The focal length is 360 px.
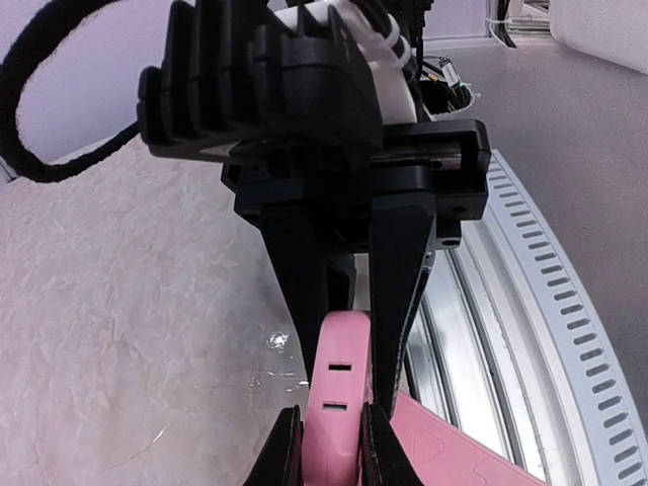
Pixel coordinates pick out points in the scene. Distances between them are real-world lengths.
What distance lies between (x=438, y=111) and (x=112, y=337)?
378 mm

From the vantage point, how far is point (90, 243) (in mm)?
325

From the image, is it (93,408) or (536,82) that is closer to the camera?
(93,408)

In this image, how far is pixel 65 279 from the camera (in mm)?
295

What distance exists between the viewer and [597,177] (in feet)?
0.834

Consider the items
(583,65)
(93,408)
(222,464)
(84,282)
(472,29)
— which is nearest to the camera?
(222,464)

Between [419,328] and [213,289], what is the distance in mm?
149

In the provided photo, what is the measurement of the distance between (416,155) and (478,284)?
13.4 centimetres

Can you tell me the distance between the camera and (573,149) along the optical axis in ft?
0.928

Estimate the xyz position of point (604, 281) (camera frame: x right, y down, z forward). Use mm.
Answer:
(192, 26, 192)

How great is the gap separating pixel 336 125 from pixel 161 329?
23.6cm

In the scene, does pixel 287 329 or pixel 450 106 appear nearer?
pixel 287 329

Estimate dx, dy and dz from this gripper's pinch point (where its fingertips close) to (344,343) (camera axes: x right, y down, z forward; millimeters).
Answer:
(5, -21, 10)

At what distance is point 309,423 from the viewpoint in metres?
0.089

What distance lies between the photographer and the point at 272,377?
7.96 inches

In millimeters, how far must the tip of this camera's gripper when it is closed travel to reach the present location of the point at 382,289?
43

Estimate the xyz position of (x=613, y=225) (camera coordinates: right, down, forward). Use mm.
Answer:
(228, -15, 219)

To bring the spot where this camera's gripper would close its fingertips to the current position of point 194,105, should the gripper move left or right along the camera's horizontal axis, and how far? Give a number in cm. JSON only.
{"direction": "left", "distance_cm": 1.8}

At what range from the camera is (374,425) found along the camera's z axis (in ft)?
0.257

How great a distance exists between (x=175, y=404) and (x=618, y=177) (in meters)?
0.403

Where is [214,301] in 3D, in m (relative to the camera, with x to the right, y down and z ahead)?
(-0.080, 0.041, 0.247)

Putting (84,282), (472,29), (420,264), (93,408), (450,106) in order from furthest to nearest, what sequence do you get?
(472,29) → (450,106) → (84,282) → (93,408) → (420,264)

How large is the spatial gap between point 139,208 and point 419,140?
326mm

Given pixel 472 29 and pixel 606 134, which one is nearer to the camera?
pixel 606 134

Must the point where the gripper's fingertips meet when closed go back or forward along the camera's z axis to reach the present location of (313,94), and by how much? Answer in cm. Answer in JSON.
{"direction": "back", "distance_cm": 5.0}

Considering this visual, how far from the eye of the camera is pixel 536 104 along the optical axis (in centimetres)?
34.1

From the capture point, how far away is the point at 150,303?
25.7cm
